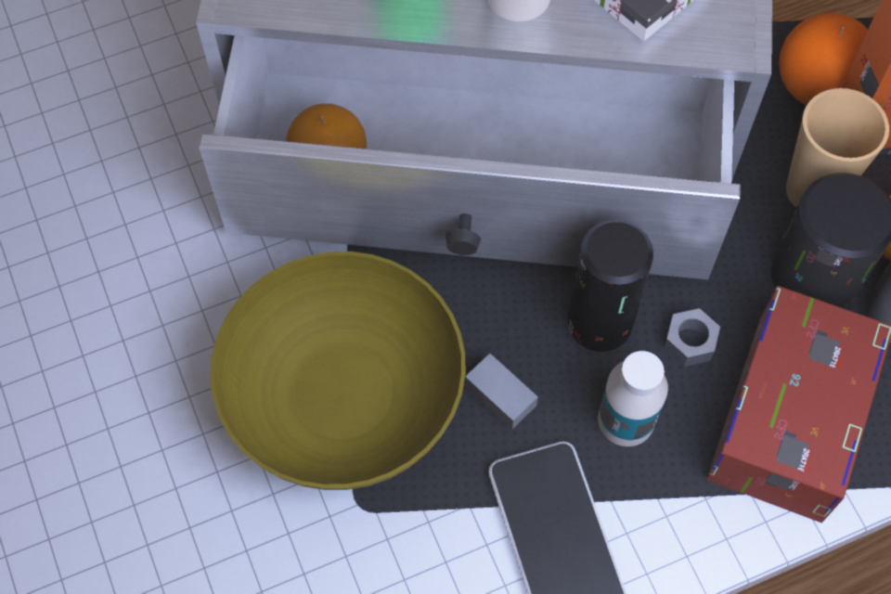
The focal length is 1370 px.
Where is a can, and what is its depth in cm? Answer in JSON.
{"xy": [609, 284], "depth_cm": 99.1}
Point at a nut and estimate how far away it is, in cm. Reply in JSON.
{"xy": [697, 324], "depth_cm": 110.5}
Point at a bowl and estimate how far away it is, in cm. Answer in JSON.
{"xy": [338, 370], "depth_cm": 109.7}
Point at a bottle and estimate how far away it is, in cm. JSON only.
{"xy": [633, 399], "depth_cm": 99.9}
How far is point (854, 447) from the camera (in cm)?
100.2
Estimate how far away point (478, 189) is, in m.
1.027
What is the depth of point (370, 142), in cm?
117.4
